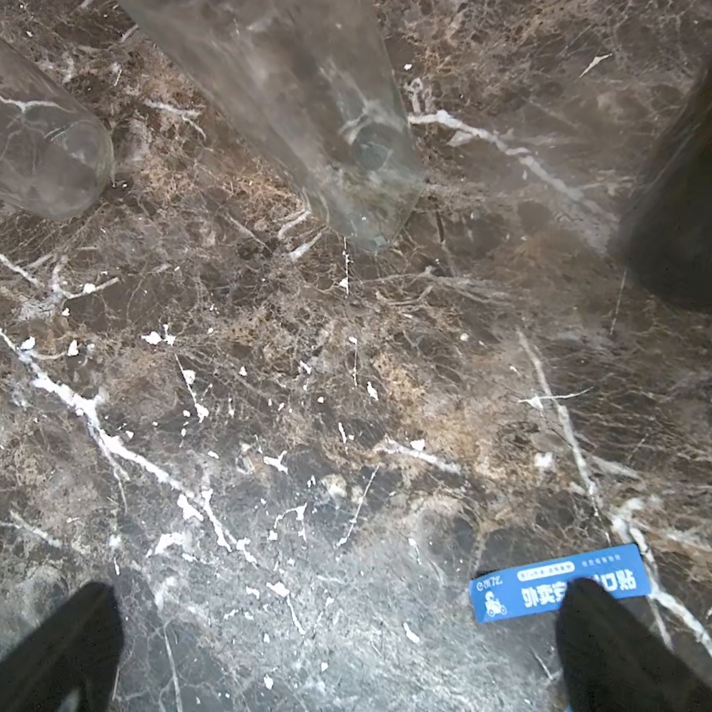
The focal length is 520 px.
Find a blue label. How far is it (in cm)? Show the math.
Position in the image: (523, 591)
Endpoints: (472, 599), (644, 568)
Size in pixels = √((644 − 472)² + (599 − 568)²) = 175 px
True size ≈ 7.9 cm
Distance from the camera = focal length × true size ÷ size in pixels = 520 × 7.9 ÷ 175 = 23.5 cm
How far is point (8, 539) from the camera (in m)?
0.340
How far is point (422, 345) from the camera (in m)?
0.280
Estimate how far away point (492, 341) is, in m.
0.271
